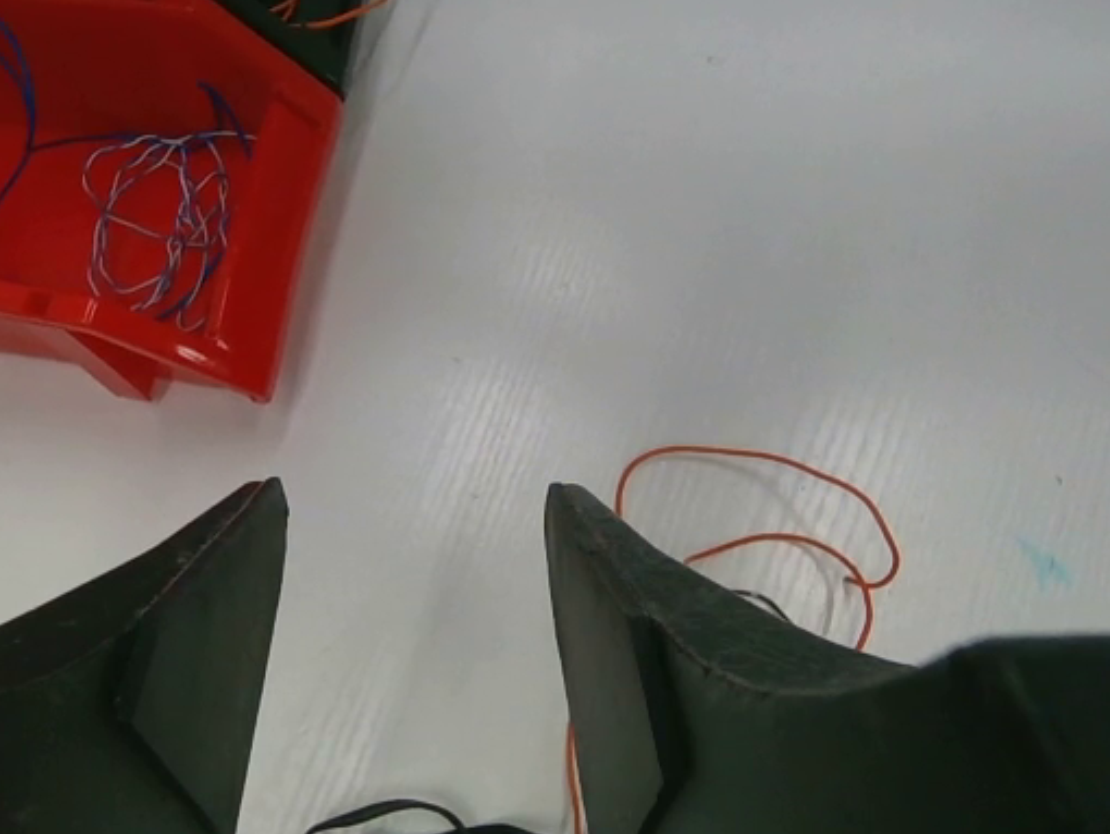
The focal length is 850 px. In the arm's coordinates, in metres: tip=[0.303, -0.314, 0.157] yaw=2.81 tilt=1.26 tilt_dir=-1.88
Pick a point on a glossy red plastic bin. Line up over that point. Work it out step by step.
Glossy red plastic bin: pixel (122, 53)
Going straight down, the gripper lands at: (465, 610)
Gap right in the picture: about -0.112 m
Gap up in the picture: about 0.181 m
Picture right, in the arm's axes = (cos(yaw), sin(yaw)) = (cos(2.81), sin(2.81)) = (-0.946, 0.326)
Picture up, in the arm's axes = (-sin(yaw), cos(yaw)) = (-0.326, -0.946)
Move = gap right * picture right + gap up * picture up = -0.112 * (-0.946, 0.326) + 0.181 * (-0.326, -0.946) = (0.047, -0.208) m
Goal = tip + move = (0.303, -0.314) + (0.047, -0.208) = (0.350, -0.522) m
Distance to move = sqrt(0.047^2 + (-0.208)^2) = 0.213 m
Lined up to begin with (within 0.02 m)? 0.213 >= 0.02, so no
